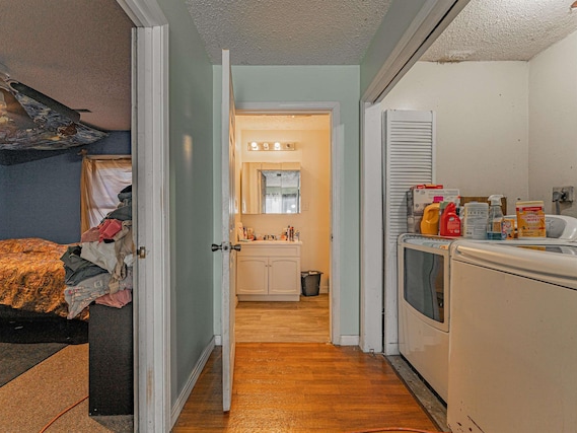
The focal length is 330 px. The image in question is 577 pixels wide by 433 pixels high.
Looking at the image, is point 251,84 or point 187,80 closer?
point 187,80

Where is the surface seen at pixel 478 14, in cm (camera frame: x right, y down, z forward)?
(130, -139, 229)

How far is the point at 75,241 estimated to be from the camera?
194 centimetres

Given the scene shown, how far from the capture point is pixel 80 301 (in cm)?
175

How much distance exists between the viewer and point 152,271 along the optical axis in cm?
160

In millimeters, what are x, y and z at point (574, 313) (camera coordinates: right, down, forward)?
(754, 257, 878)

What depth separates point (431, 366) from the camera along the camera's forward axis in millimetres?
2029

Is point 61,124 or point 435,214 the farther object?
point 435,214

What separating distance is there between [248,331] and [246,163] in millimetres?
2479

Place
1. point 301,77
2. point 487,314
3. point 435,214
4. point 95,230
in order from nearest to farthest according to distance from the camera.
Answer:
1. point 487,314
2. point 95,230
3. point 435,214
4. point 301,77

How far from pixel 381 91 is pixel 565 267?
1.87m

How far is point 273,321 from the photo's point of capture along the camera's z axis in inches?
139

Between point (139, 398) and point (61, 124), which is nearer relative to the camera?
point (139, 398)

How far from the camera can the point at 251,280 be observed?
4.40 metres

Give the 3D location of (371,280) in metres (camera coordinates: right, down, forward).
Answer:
(0.68, 0.52, 2.70)

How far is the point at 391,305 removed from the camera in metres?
2.66

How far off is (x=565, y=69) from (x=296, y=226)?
11.2 feet

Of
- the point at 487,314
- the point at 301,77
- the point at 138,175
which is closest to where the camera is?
the point at 487,314

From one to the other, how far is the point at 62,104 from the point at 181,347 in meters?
1.67

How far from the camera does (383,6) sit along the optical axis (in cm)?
210

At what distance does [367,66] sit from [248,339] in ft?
8.37

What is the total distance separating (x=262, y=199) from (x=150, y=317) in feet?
11.0

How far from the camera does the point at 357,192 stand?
2.90 m
